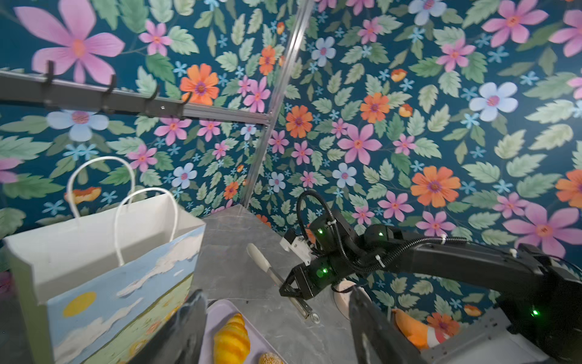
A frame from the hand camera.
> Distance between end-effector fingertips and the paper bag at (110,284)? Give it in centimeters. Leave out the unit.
28.1
